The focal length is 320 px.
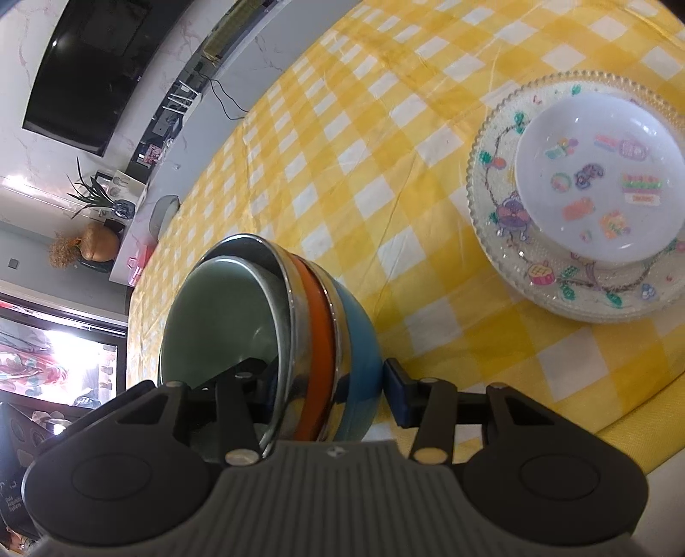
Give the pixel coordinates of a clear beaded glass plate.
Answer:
(497, 193)

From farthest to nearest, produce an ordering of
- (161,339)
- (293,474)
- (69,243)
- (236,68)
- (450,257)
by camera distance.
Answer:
(69,243) → (236,68) → (161,339) → (450,257) → (293,474)

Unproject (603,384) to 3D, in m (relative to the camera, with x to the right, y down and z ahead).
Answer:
(0.119, 0.042, 0.102)

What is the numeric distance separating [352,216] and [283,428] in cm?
17.6

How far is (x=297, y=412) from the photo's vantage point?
0.311 feet

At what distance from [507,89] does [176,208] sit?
1.543m

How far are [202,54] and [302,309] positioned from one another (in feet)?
6.036

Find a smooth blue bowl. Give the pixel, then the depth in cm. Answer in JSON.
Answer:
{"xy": [360, 339], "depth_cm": 11.9}

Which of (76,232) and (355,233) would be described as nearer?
(355,233)

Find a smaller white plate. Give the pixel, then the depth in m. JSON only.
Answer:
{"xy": [600, 172], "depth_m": 0.108}

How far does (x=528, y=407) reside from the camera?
0.237ft

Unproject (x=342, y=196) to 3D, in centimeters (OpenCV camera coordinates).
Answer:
(0.4, -7.4, 24.8)

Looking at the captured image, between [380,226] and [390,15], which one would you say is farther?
[390,15]

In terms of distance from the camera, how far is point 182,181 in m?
1.652

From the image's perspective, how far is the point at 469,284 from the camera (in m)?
0.163

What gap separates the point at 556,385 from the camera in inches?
4.65

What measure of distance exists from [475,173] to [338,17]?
150.6cm

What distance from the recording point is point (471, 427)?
0.141 meters

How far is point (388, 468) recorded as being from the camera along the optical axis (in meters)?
0.053

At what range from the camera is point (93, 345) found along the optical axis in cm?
227.8
